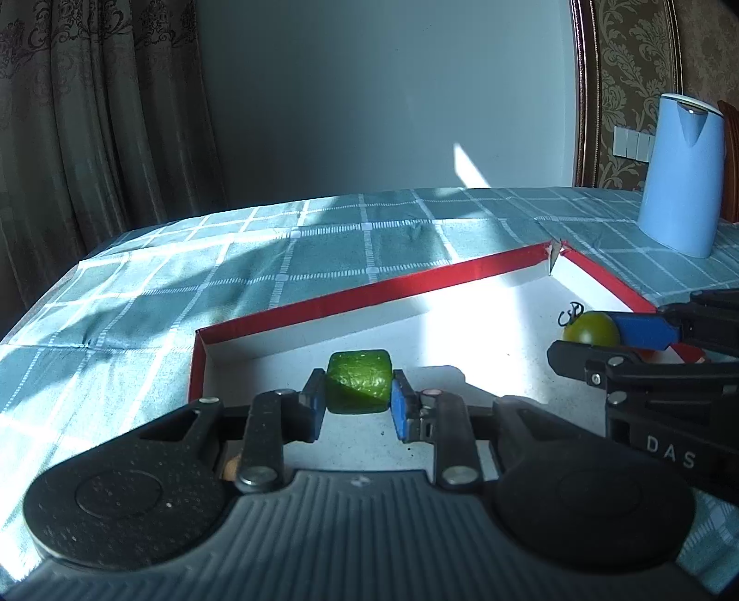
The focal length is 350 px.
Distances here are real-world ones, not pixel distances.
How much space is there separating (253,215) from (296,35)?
2.599 ft

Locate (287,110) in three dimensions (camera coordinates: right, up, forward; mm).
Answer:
(-241, 613, 1027)

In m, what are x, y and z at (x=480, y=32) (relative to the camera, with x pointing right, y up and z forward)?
(0.359, 0.773, 0.759)

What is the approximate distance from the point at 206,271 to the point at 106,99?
77.1 centimetres

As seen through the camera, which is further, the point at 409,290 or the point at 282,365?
the point at 409,290

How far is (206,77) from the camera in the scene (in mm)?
991

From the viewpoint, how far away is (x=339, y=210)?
1.678ft

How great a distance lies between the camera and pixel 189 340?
265 millimetres

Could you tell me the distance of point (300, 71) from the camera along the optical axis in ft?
3.109

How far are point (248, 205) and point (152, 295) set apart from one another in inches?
38.76

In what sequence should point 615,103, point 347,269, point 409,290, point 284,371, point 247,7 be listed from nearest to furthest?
point 284,371 → point 409,290 → point 347,269 → point 615,103 → point 247,7

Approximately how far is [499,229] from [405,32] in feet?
2.691

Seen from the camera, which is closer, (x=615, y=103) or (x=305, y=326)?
(x=305, y=326)

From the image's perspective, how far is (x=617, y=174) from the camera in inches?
30.73

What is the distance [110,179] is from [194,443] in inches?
37.54

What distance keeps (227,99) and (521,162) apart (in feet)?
3.353

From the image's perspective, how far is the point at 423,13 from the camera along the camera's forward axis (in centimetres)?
77.1

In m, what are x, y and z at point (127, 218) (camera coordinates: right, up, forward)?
(-0.670, 0.215, 0.813)

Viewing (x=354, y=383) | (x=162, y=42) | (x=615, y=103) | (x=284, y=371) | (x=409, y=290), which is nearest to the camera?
(x=354, y=383)

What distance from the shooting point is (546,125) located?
84.7 centimetres

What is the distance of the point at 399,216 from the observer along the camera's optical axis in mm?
473

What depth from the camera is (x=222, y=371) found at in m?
0.230

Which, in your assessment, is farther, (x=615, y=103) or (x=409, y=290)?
(x=615, y=103)
